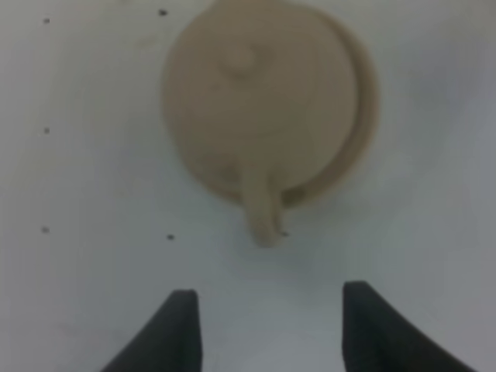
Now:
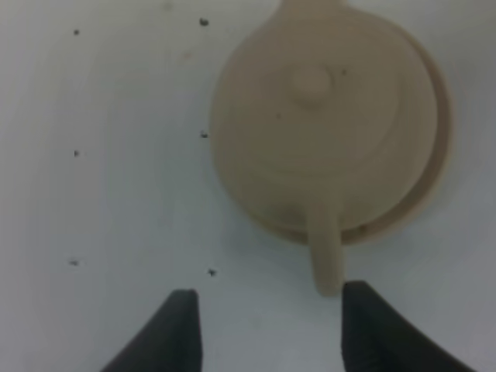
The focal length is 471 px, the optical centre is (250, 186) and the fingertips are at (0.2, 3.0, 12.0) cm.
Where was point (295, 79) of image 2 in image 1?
[230, 55]
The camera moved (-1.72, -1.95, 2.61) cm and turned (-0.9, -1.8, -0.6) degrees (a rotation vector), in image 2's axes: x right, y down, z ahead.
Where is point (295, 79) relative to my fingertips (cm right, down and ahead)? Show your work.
In image 1: (230, 55)
Lens distortion: small
Corrected for the turn = (230, 55) rotated by (0.9, 1.8, 0.6) degrees = (246, 47)
Shift in x = 246 - 295 = -49 px
Pixels from centre = 246 - 250 = -4 px
Depth = (focal length · move right - pixels from centre · move ahead) / shift = (471 · (-1.72) - (-4) · 2.61) / (-49) = (-810.12 - (-10.44)) / (-49) = -799.68 / (-49) = 16.3 cm
Right of the camera = (x - centre x) · depth / focal length = (295 - 250) · 16.3 / 471 = 1.6 cm
Down from the camera = (y - centre y) · depth / focal length = (79 - 186) · 16.3 / 471 = -3.7 cm
Offset = (right, down, depth) - fingertips = (1.6, -3.7, 16.3) - (0.2, 3.0, 12.0) = (1.4, -6.7, 4.3) cm
Between the fingers? no
